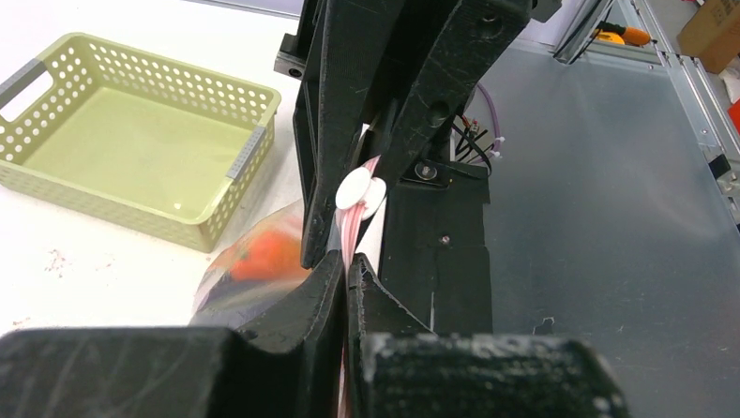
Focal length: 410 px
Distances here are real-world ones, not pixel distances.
The Euclidean distance from the point at <735, 327> to the point at <245, 69> measures 756 mm.
The point at <186, 278> sits 441 mm from the camera.
For the point at <415, 201> versus the point at <306, 189>, closer to the camera is the point at <306, 189>.
